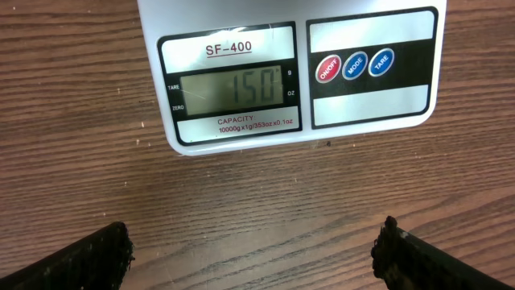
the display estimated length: 0.051 metres
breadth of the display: 0.019 metres
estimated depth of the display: 0.135 metres
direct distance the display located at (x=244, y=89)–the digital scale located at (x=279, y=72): 0.020 metres
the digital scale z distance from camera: 0.134 metres
